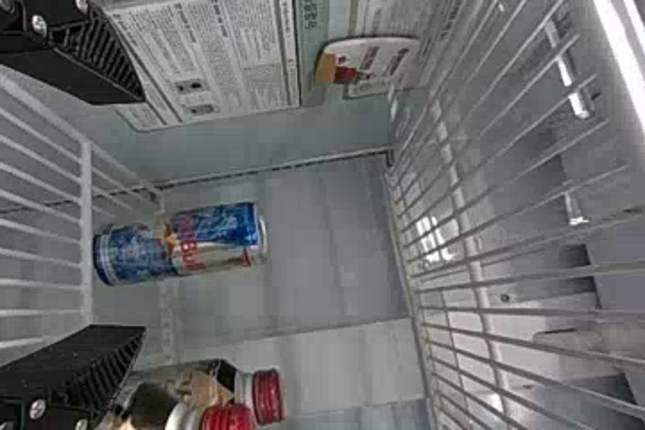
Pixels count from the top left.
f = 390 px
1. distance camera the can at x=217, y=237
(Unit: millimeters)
Approx. 294mm
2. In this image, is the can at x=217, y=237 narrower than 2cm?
No
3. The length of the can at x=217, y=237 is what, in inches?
Approx. 2.8in
